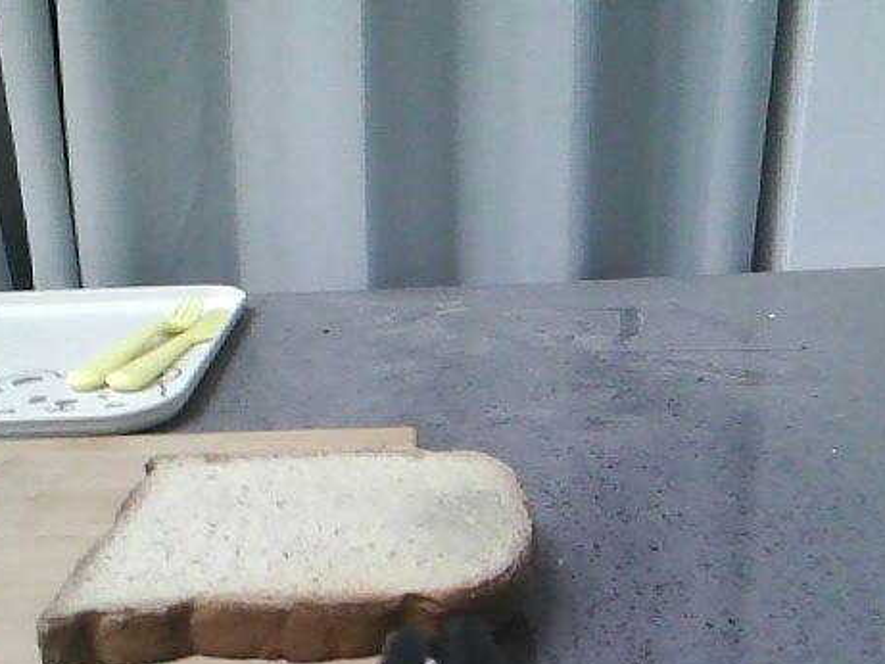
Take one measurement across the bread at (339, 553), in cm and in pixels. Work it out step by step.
Real size ≈ 13.7 cm
Opposite edges: (78, 566), (532, 545)
Size in pixels = √((532 - 78)² + (566 - 545)²) = 454 px
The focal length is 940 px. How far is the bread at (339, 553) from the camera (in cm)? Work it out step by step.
Distance = focal length × real size / size in pixels = 940 × 13.7 / 454 = 28.4 cm
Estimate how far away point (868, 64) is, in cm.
67.2
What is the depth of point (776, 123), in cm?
71.4
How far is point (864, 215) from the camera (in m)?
0.71
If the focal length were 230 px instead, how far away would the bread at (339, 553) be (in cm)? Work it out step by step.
Distance = focal length × real size / size in pixels = 230 × 13.7 / 454 = 6.9 cm
